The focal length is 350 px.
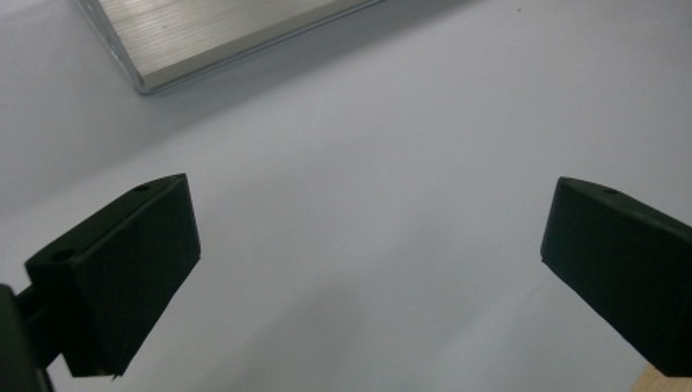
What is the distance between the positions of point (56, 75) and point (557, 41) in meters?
0.340

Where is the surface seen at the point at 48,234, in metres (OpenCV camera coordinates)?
(-0.132, 0.017, 0.156)

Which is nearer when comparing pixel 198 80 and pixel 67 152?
pixel 67 152

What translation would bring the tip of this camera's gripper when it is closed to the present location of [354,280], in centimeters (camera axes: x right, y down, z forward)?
(-0.6, 2.9, 3.7)

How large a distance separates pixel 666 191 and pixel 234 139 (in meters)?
0.230

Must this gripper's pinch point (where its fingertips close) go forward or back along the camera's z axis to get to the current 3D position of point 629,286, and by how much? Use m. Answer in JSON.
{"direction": "back", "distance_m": 0.044}

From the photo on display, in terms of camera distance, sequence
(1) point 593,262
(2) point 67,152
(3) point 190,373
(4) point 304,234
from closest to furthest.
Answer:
1. (1) point 593,262
2. (3) point 190,373
3. (4) point 304,234
4. (2) point 67,152

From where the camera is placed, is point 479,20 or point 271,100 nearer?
point 271,100

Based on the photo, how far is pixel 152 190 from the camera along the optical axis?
0.257 ft

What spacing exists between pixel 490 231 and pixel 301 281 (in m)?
0.091

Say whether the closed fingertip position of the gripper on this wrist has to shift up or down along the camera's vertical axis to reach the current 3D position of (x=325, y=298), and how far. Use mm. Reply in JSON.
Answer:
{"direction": "down", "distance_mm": 36}

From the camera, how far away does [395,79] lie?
0.745 ft

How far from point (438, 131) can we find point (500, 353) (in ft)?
0.388

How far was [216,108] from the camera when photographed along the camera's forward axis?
206 mm

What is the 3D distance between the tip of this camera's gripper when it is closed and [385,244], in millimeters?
50

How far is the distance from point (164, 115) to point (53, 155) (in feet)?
0.189

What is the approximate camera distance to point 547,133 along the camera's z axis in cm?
20.4

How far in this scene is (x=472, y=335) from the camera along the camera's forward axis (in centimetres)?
13.8

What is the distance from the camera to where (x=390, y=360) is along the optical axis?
5.22 inches

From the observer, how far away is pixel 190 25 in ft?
0.752

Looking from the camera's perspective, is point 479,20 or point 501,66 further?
point 479,20

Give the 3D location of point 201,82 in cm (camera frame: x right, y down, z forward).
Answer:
(-8.9, -7.0, 21.9)

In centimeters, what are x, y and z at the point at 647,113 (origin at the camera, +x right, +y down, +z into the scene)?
(18.7, -5.1, 21.7)

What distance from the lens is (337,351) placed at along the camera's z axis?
13.3 cm

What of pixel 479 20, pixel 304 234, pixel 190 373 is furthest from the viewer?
pixel 479 20

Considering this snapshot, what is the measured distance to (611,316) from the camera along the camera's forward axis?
0.237 feet

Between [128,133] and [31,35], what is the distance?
0.427 feet
